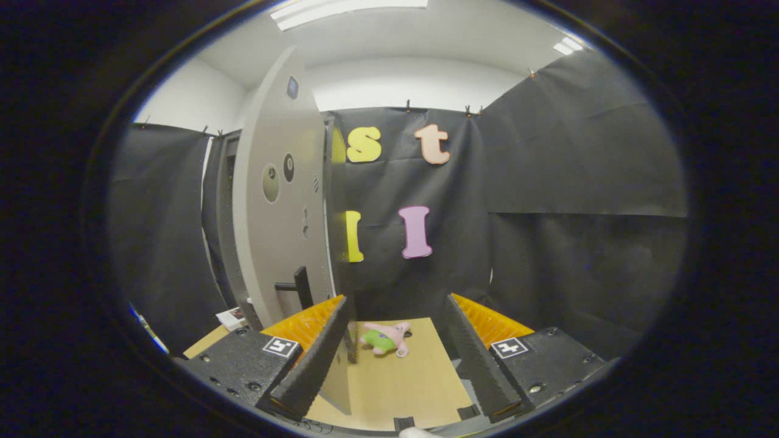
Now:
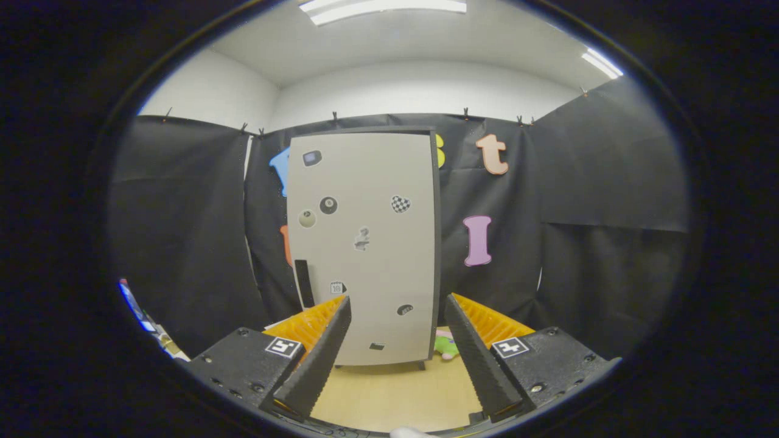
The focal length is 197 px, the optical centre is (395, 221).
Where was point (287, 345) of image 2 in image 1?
on the gripper
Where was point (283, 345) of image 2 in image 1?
on the gripper
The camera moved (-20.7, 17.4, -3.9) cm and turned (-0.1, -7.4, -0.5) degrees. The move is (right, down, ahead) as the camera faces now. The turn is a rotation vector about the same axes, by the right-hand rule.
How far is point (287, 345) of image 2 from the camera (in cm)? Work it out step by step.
Same point in image 1: it moves with the camera, so can't triangulate
Depth by eye ≈ 6.2 cm
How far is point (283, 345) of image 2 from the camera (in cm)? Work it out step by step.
Same point in image 1: it moves with the camera, so can't triangulate
Depth by eye ≈ 6.1 cm
